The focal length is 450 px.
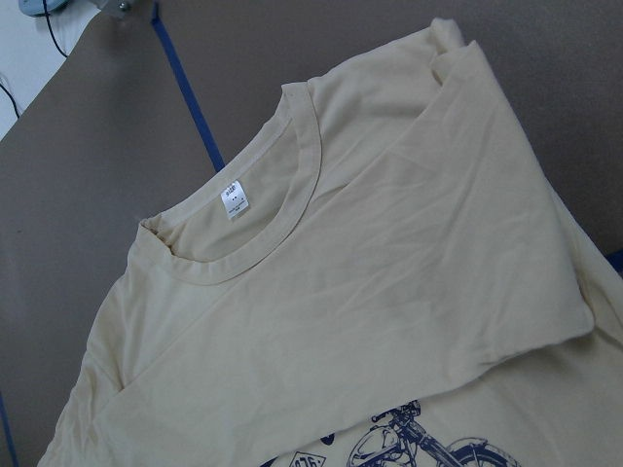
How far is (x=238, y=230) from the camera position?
0.345 meters

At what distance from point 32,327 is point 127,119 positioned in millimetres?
253

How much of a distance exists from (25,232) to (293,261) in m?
0.351

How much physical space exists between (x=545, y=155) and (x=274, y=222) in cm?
17.9

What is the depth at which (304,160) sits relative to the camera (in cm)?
31.6

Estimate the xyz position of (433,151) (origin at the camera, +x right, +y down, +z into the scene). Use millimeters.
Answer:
(72, -48, 267)

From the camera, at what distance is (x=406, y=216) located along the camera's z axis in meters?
0.278

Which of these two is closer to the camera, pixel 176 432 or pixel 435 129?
pixel 435 129

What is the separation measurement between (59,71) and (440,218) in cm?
43.0

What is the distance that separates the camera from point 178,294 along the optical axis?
0.374m

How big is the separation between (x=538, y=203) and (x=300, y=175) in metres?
0.156

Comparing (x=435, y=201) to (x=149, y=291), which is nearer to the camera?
(x=435, y=201)

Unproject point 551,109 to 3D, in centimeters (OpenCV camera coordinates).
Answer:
(12.8, -6.6, 24.2)

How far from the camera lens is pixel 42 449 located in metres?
0.467

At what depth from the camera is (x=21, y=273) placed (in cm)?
49.7

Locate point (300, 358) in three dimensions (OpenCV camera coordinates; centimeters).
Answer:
(-0.9, 8.7, 31.1)

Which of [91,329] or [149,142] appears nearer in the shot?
[149,142]

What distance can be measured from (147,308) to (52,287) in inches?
5.83

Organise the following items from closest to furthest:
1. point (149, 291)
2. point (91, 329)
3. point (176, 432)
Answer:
point (176, 432) < point (149, 291) < point (91, 329)

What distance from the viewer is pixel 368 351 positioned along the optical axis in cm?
28.4

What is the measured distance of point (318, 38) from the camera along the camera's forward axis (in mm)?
318

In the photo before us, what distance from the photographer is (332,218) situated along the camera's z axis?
0.304m

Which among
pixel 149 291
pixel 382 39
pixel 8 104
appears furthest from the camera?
pixel 8 104
